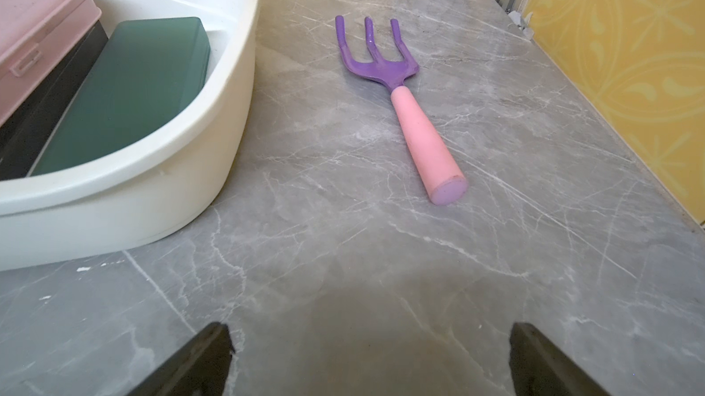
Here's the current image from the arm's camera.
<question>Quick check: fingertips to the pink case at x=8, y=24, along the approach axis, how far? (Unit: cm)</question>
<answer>15.1 cm</answer>
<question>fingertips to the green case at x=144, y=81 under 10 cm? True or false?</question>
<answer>false</answer>
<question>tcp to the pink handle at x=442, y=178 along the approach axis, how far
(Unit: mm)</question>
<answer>106 mm</answer>
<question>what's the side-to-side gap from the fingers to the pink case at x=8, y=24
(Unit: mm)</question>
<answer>left 235 mm</answer>
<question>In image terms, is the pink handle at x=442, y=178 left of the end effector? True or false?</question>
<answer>false</answer>
